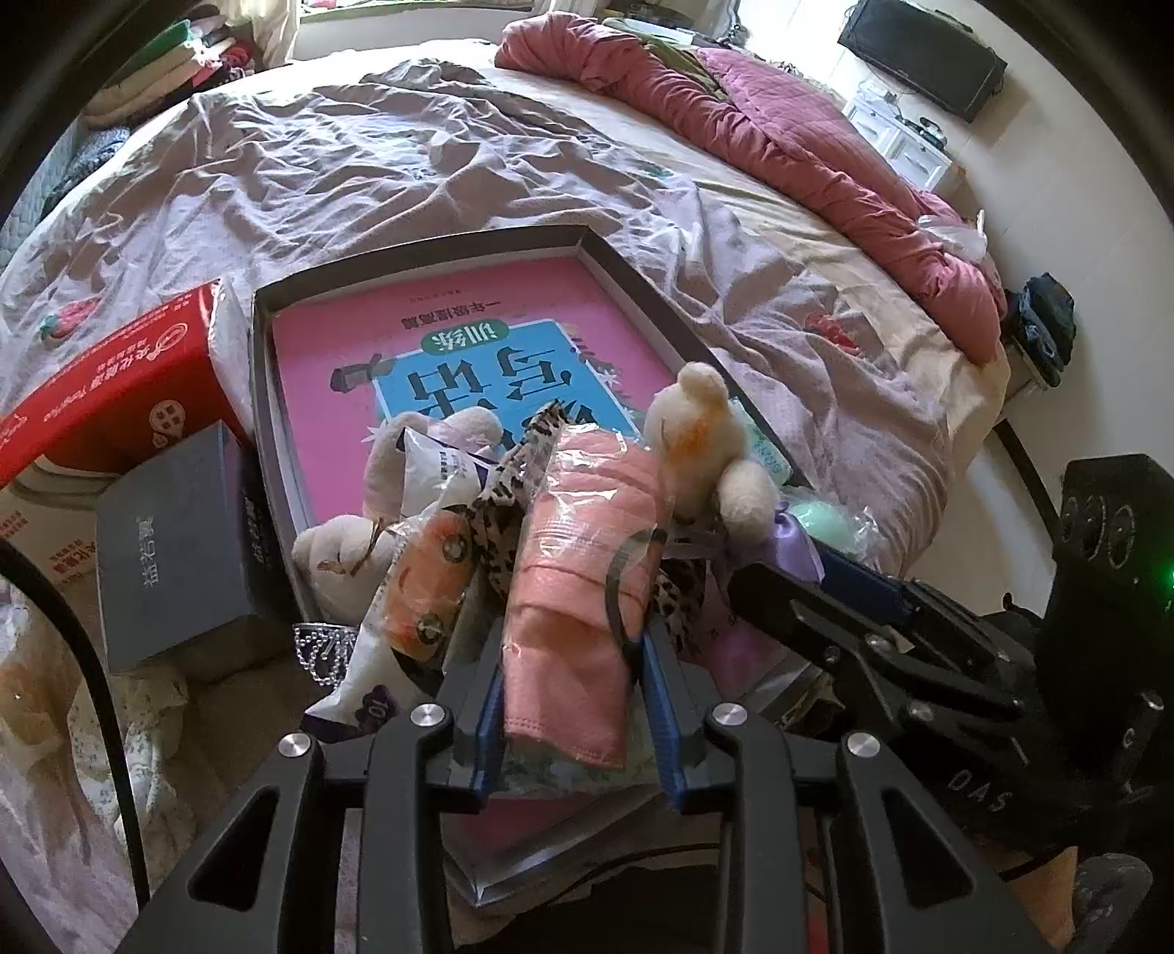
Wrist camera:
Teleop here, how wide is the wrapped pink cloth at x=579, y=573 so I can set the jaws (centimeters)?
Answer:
~3.4 cm
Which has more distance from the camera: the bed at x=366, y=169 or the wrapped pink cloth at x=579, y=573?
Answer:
The bed
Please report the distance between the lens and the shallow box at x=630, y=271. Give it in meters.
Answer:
~0.254 m
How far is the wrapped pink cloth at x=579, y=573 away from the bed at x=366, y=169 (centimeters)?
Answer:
~45.2 cm
